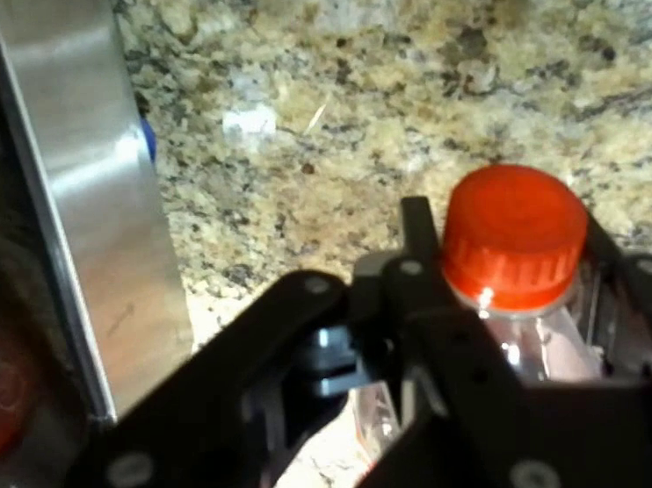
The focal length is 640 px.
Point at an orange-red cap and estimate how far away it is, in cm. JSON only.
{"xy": [513, 240], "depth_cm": 13.5}
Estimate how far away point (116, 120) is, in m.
0.180
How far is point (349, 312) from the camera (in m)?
0.120
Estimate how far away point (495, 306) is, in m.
0.137
